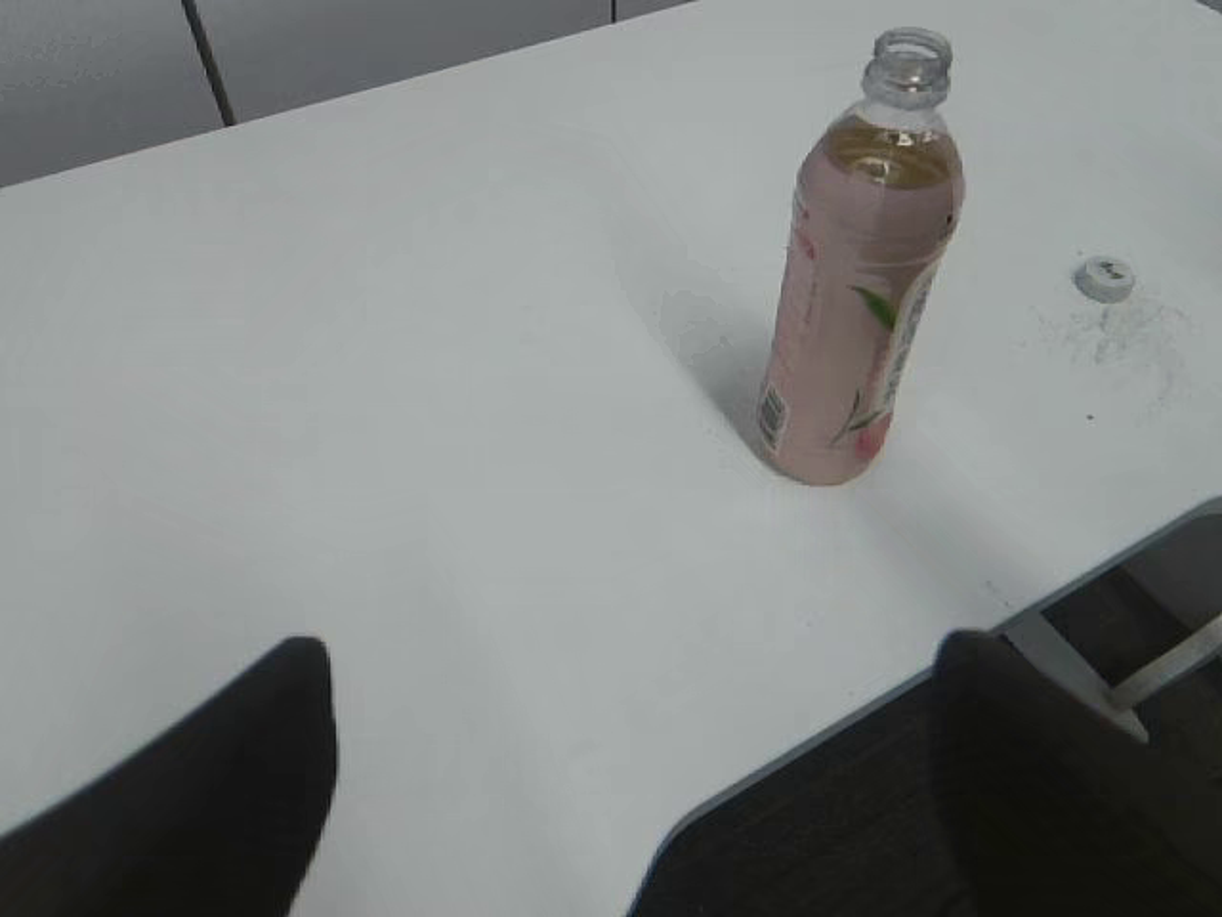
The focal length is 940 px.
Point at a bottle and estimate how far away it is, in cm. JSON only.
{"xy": [881, 182], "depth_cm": 33.2}
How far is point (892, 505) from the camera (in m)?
0.440
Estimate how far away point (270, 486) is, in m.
0.433
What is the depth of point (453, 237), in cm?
55.7
